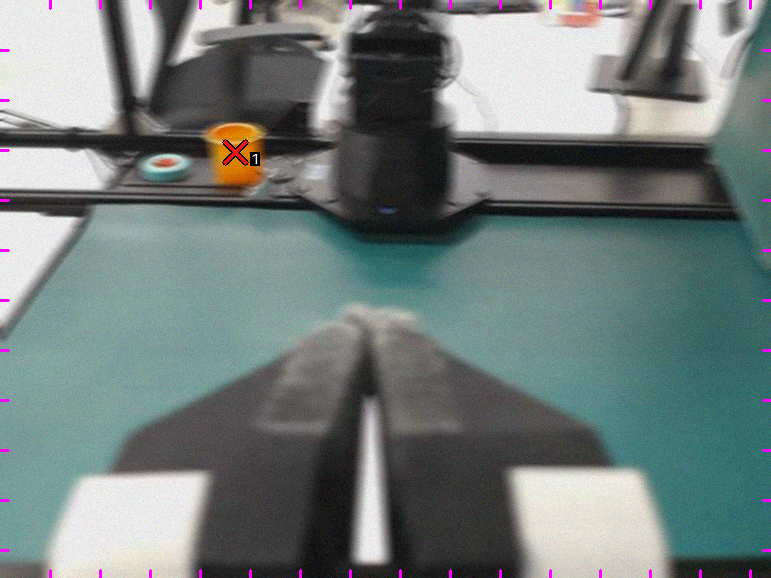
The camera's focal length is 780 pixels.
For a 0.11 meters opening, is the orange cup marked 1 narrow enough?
yep
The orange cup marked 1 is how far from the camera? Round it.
The orange cup marked 1 sits 0.87 meters from the camera.
